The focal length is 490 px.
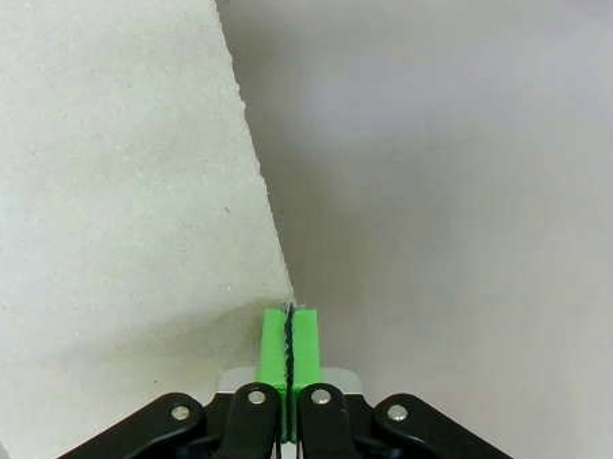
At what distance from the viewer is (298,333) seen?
13.0 centimetres

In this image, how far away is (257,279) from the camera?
0.144 metres

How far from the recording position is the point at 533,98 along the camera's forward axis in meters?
0.213

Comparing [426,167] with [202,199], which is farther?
[426,167]

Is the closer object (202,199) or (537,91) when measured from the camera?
(202,199)

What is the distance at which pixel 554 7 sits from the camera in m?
0.200

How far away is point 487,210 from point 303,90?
10.6 cm

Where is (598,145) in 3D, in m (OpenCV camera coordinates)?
(0.152, -0.041, 0.219)

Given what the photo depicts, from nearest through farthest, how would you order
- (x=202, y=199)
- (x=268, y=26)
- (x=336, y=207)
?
(x=202, y=199) → (x=268, y=26) → (x=336, y=207)

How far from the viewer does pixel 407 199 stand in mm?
227

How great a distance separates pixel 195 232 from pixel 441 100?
135mm

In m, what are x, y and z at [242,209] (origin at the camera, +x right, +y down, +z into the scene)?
(-0.018, -0.006, 0.138)

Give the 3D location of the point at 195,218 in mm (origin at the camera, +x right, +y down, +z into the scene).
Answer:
(-32, -3, 137)

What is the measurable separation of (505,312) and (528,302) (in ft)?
0.046

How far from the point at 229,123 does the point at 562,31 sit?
7.00 inches

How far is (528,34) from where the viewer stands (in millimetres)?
204

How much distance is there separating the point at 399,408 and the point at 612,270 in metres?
0.205

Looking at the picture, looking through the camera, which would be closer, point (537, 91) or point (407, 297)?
point (537, 91)

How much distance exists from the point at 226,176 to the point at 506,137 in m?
0.148

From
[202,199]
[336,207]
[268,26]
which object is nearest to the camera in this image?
[202,199]

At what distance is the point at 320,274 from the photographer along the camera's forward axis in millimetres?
237

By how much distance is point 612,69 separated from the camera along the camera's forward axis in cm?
20.8

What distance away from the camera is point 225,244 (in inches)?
5.52
